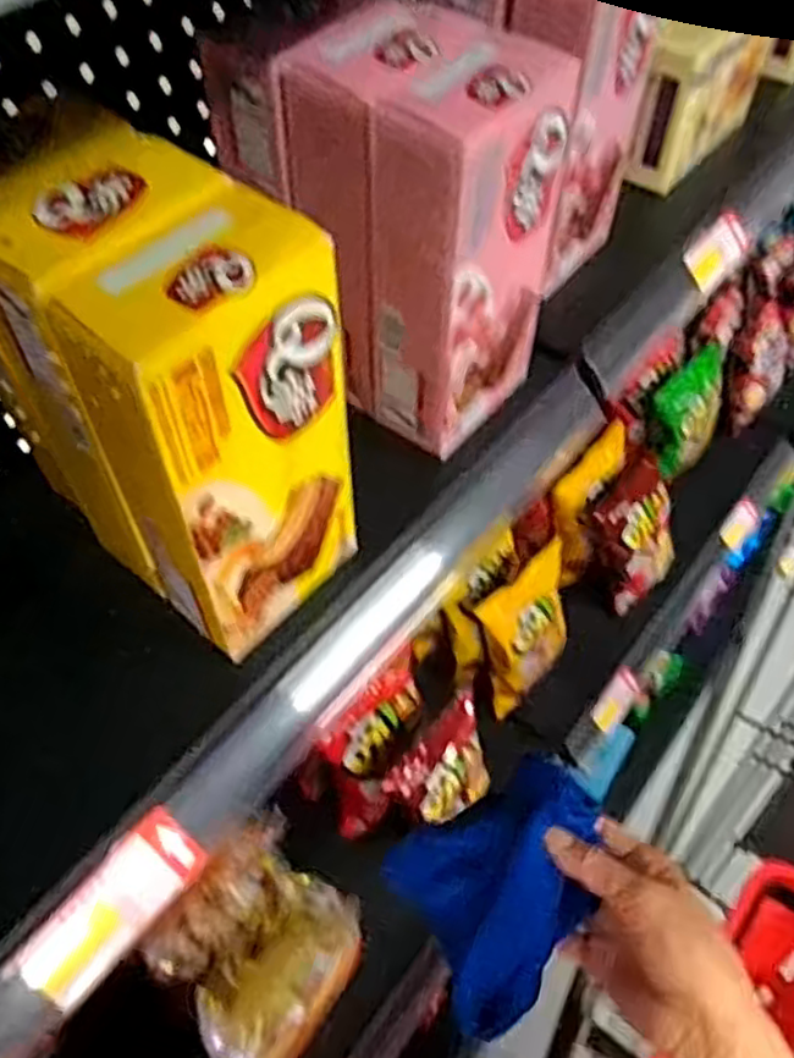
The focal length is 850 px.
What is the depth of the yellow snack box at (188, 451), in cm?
42.9
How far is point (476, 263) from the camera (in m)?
0.484
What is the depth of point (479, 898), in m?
0.485
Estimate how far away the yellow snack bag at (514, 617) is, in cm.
107.7
